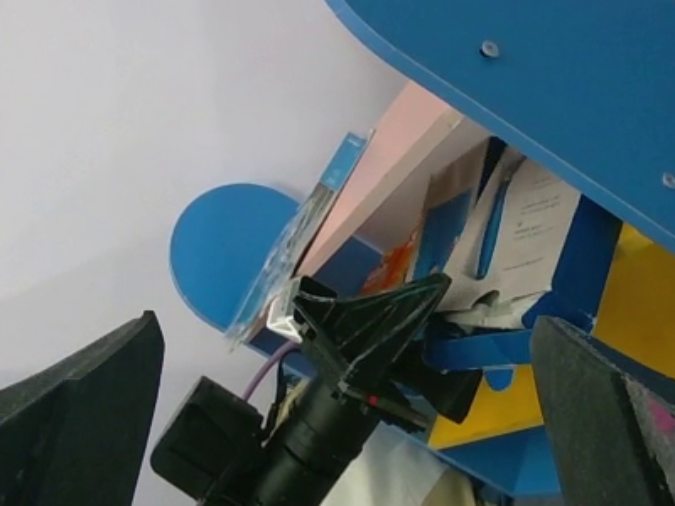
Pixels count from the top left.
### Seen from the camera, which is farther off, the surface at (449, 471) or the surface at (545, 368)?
the surface at (449, 471)

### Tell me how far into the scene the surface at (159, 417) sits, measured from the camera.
42 inches

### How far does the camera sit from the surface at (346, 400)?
16 inches

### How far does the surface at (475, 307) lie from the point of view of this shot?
16 inches

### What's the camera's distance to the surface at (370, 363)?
15 inches

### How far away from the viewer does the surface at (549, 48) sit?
15 inches

